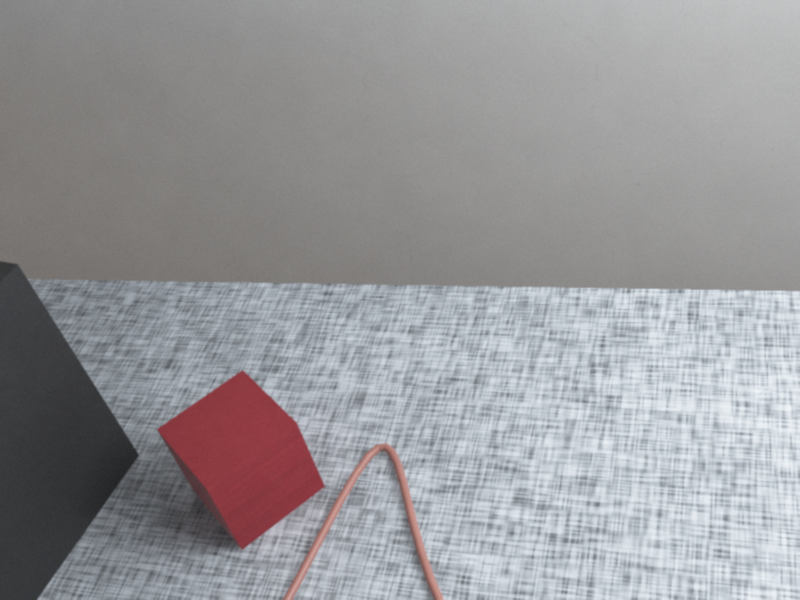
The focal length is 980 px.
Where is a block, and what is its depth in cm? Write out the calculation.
Position in the image: (243, 457)
Endpoints: (201, 398), (288, 514)
Size in the image = sqrt((288 - 201)**2 + (514 - 398)**2) = 145 px
True size ~ 6.1 cm
Depth = focal length * true size / size in the image = 980 * 6.1 / 145 = 41.2 cm
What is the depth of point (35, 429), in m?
0.395
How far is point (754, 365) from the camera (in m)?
0.417
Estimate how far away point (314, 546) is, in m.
0.394
